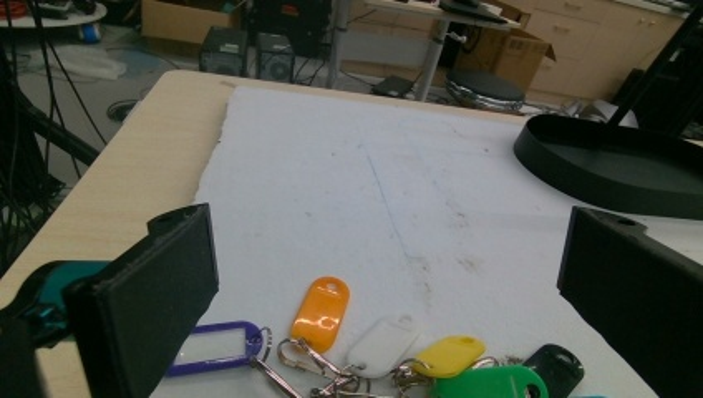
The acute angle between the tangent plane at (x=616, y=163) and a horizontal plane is 1°.
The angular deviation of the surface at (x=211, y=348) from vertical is 89°.
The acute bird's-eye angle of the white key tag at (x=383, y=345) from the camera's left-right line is 52°.
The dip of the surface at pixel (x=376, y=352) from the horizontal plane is 19°.
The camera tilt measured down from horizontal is 35°.
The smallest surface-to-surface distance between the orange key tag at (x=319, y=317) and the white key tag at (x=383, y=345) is 1.0 cm.
